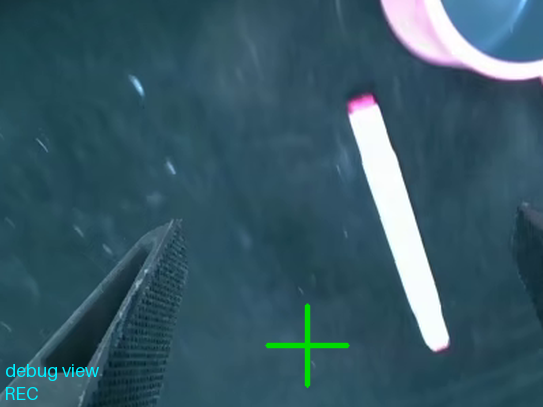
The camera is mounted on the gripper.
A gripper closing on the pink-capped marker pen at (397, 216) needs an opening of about 0.017m.
